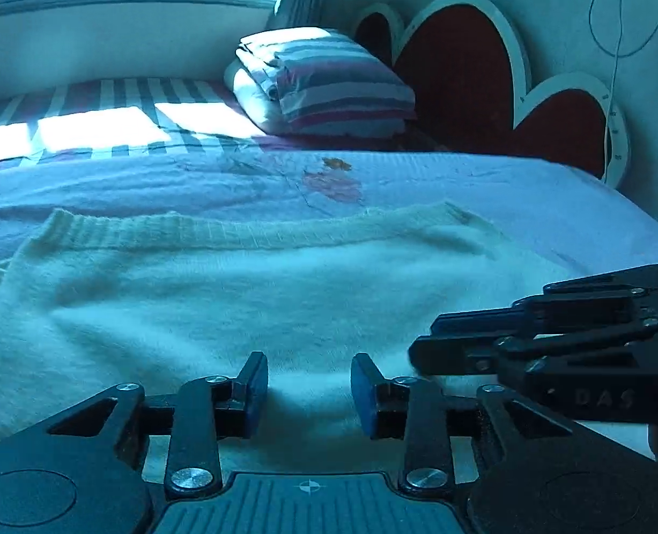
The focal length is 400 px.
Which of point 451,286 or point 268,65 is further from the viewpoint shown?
point 268,65

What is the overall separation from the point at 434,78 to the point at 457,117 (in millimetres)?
197

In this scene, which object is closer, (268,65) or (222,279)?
(222,279)

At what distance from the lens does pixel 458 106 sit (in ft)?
4.366

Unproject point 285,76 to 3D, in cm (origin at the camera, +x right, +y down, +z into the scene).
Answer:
(-13.2, -59.9, 116.3)

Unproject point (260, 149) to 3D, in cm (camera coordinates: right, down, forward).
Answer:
(-19.2, -33.3, 109.3)

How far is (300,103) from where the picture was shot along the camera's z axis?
3.738ft

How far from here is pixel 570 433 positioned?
6.6 centimetres

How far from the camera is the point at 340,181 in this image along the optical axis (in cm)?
36.5

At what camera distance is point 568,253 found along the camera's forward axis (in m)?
0.367

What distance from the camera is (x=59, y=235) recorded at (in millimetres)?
202

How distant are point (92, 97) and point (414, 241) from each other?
1.496 m

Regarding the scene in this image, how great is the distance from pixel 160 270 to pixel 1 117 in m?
1.447

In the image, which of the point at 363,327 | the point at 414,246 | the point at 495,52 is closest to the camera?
the point at 363,327

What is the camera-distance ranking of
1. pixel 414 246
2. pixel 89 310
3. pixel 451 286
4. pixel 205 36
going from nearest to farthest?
pixel 89 310 → pixel 451 286 → pixel 414 246 → pixel 205 36

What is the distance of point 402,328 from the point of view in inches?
8.64

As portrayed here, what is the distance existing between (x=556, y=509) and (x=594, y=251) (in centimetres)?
44.1

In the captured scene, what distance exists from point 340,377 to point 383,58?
1.763m

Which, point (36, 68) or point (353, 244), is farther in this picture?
point (36, 68)

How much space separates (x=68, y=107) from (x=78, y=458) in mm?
1542

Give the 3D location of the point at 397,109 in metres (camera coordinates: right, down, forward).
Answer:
(0.235, -0.530, 1.271)

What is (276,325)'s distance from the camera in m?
0.201

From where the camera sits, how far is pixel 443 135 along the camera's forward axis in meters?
1.422
